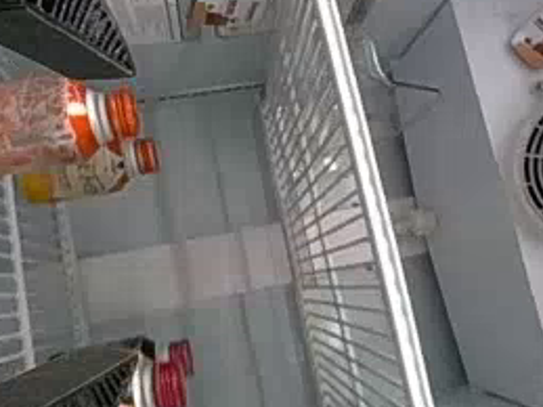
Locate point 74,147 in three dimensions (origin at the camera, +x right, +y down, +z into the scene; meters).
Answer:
(-0.139, -0.039, 0.333)

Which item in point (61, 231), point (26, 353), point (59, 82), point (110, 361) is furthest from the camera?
point (61, 231)

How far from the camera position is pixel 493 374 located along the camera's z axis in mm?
538

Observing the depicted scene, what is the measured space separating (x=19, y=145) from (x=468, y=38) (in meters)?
0.439

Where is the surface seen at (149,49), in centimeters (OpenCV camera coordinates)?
(-13.0, -16.6, 50.1)

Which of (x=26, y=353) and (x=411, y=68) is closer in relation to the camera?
(x=26, y=353)

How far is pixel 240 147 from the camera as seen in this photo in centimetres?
65.5

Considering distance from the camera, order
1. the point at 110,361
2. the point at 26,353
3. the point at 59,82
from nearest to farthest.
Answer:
the point at 110,361
the point at 59,82
the point at 26,353

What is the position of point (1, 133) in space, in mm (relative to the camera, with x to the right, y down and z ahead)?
(-183, -48, 321)

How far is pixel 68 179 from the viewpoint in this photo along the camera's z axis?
0.450 meters

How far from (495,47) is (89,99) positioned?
1.325ft

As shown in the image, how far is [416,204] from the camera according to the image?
0.644 metres

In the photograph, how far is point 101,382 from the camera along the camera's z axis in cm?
15.2

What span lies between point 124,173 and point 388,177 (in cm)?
37.4

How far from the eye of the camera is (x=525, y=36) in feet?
1.465

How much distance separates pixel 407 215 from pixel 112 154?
1.269ft

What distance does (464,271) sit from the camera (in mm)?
557

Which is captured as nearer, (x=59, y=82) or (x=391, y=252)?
(x=391, y=252)

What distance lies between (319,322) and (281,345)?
3.13 inches

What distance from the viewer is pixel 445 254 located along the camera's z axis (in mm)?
593

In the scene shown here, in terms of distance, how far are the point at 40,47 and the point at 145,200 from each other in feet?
1.603

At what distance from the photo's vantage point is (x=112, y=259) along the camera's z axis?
591 millimetres

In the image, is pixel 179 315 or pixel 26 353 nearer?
pixel 26 353
